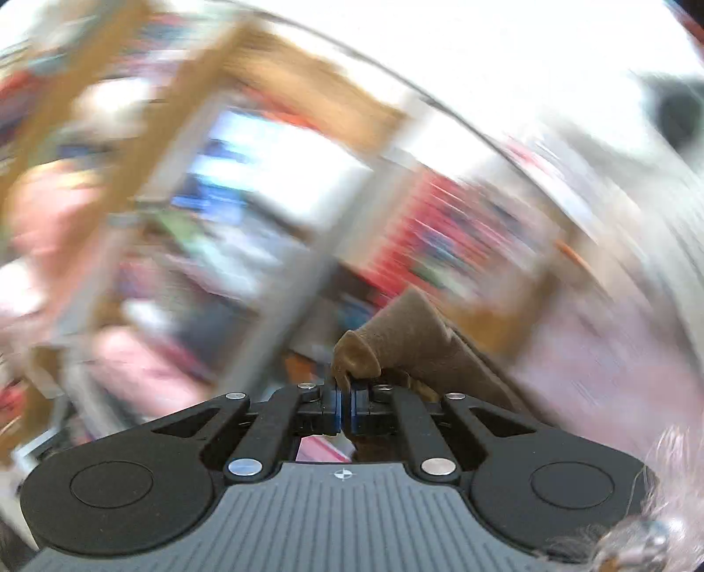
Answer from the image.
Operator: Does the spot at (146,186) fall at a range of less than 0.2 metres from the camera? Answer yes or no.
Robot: no
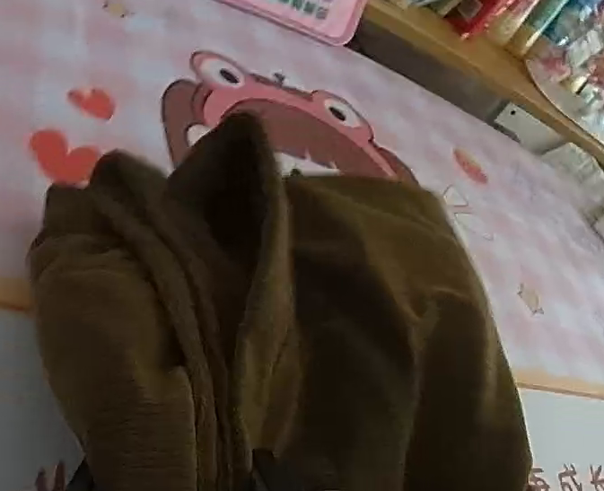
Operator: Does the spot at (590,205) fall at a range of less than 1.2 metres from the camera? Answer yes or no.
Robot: yes
